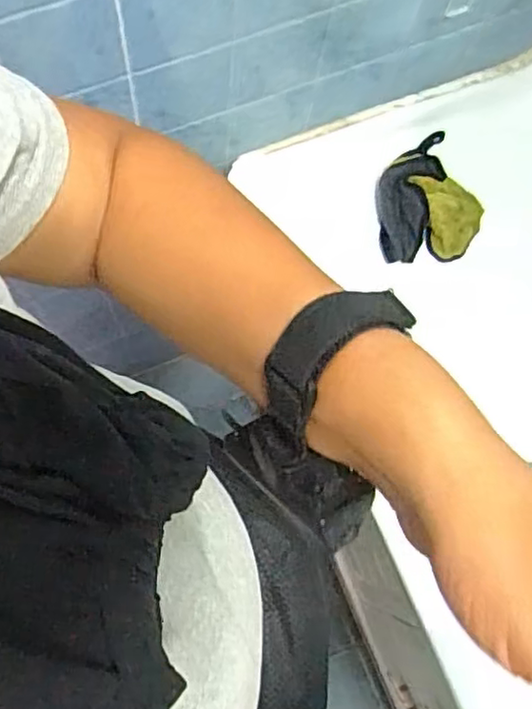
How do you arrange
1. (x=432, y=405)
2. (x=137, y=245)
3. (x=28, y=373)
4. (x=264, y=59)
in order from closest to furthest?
(x=28, y=373), (x=432, y=405), (x=137, y=245), (x=264, y=59)

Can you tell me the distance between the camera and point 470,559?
0.635 ft

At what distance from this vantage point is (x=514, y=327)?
83.0 cm

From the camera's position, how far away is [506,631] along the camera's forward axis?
186 millimetres

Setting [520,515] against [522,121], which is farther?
[522,121]

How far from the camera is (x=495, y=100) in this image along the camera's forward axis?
81.6 cm

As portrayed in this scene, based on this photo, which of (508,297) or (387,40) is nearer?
(387,40)

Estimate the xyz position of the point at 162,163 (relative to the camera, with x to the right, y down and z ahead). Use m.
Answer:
(-0.049, -0.090, 0.306)

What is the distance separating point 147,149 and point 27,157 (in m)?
0.071

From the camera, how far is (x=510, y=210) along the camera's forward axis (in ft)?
2.696

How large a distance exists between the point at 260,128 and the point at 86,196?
481 millimetres

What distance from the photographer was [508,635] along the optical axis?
18.5 cm

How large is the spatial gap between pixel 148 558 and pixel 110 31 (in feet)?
1.430

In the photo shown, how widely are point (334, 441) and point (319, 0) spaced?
46.9 centimetres

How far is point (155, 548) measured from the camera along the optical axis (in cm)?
24.5

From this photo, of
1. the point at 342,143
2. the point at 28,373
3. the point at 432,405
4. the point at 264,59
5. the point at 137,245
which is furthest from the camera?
the point at 342,143

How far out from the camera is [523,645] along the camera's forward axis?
0.184 meters

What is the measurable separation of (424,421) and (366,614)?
94.4 centimetres

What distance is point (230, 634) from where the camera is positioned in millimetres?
334

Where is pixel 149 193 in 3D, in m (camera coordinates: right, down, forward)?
(-0.054, -0.074, 0.298)

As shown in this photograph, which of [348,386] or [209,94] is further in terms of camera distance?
[209,94]

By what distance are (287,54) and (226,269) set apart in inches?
17.18

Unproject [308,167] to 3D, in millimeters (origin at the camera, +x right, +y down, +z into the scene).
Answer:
(51, -231, 817)
